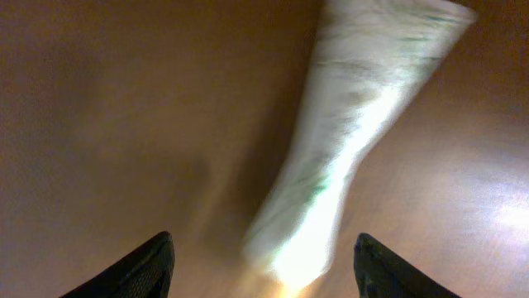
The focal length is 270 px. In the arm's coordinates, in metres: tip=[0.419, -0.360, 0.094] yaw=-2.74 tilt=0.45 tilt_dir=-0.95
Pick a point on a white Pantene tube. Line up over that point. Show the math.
White Pantene tube: pixel (386, 38)
Where the gripper would land: (277, 198)
Offset right in the image ≈ 0.065 m
Offset up in the image ≈ 0.099 m
Image right, in the arm's axes = (cos(yaw), sin(yaw)) = (cos(-2.74), sin(-2.74)) = (-0.920, -0.391)
Image up, in the arm's axes = (-sin(yaw), cos(yaw)) = (0.391, -0.920)
Move = offset right × image right + offset up × image up = 0.065 × (-0.920, -0.391) + 0.099 × (0.391, -0.920) = (-0.021, -0.116) m
Goal = tip + move = (0.419, -0.360) + (-0.021, -0.116) = (0.398, -0.476) m
Distance to move = √((-0.021)² + (-0.116)²) = 0.118 m
Lined up before moving (within 0.02 m)? 0.118 ≥ 0.02, so no
